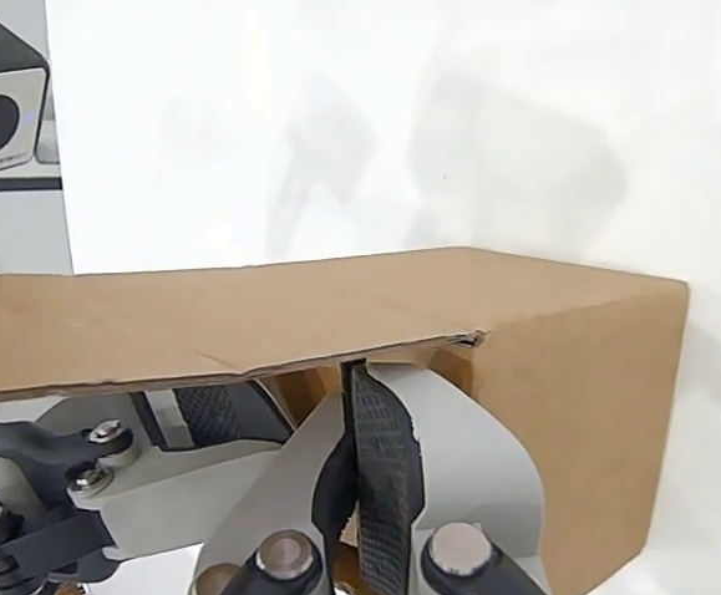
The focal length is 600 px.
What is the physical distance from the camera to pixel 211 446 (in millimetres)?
150

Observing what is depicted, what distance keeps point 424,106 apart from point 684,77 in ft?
0.31

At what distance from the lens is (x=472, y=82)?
204 mm

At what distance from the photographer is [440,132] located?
0.22m

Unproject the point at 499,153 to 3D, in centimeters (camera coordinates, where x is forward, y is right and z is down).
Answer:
(19.8, 4.3, -4.5)

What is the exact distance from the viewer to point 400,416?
0.10 metres

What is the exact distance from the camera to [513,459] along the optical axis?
0.302ft

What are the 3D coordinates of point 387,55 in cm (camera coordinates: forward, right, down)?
(23.5, 0.9, -8.6)

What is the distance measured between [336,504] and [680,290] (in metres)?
0.10

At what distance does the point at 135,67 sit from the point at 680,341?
372 mm

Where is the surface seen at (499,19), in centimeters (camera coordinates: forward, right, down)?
(19.3, 4.1, -8.3)

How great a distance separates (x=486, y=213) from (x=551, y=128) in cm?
3.5

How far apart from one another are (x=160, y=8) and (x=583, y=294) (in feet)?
1.08

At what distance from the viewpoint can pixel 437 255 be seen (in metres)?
0.17

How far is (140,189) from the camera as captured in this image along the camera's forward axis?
42.8 centimetres

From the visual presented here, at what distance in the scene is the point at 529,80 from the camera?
0.19 metres

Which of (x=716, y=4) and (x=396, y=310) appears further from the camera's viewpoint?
(x=716, y=4)

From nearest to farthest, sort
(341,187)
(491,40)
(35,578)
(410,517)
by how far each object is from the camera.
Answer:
(410,517) < (35,578) < (491,40) < (341,187)

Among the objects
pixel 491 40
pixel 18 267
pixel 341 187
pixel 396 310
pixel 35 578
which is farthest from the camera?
pixel 18 267

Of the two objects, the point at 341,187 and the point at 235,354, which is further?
the point at 341,187

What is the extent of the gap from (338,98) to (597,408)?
0.18 m

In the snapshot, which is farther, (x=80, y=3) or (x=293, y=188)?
(x=80, y=3)

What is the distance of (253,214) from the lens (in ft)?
1.06
